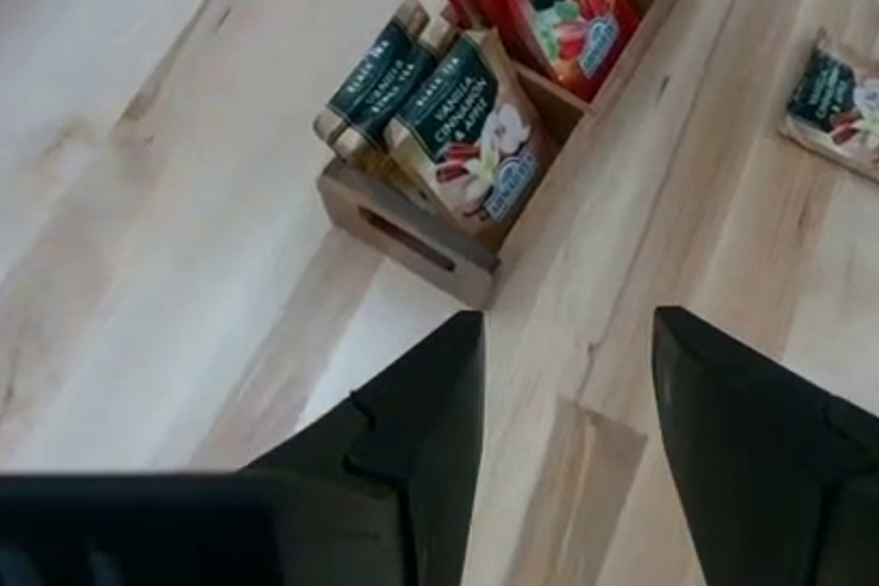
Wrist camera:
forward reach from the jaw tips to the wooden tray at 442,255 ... 0.144 meters
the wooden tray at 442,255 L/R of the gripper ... left
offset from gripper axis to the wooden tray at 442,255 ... left: 0.036 meters / down: 0.045 meters
